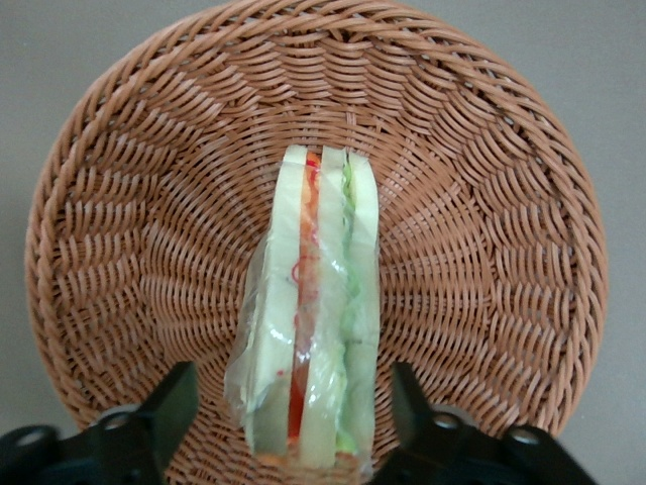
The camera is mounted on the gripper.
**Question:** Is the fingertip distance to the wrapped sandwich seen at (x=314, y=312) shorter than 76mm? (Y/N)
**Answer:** Y.

